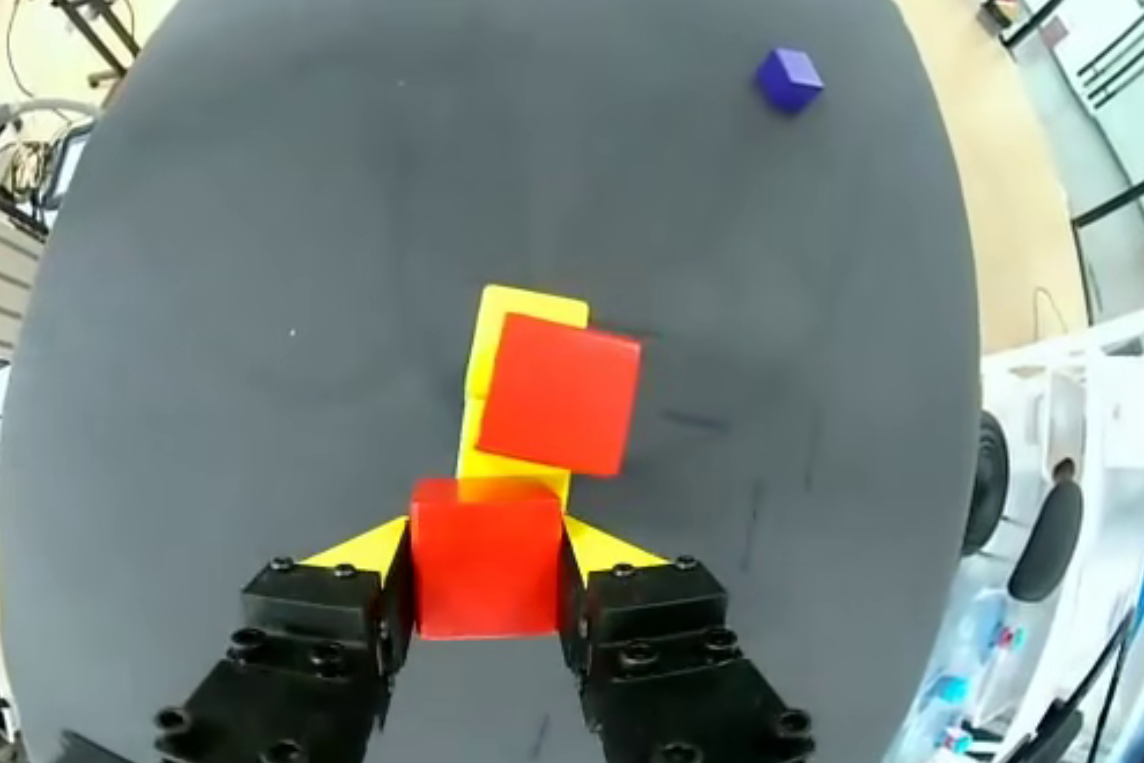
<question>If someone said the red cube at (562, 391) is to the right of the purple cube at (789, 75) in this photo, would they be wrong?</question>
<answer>Yes.</answer>
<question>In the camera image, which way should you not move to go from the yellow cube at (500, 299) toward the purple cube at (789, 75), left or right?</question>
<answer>Left.</answer>
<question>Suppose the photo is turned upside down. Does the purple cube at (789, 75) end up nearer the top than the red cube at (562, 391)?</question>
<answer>No.</answer>
